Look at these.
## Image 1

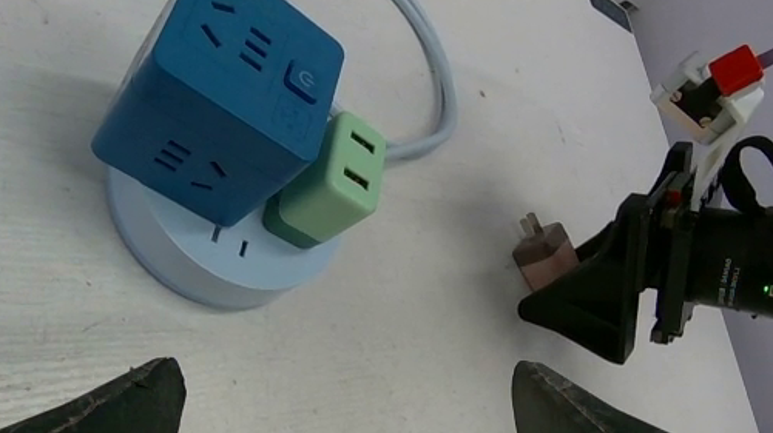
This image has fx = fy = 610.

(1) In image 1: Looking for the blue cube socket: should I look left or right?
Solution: Left.
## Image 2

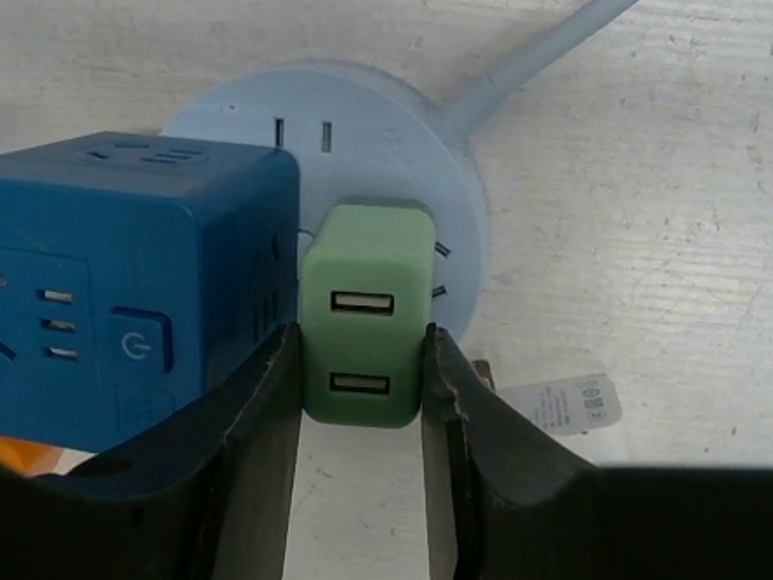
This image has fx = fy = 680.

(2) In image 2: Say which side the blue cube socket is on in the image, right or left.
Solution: Left.
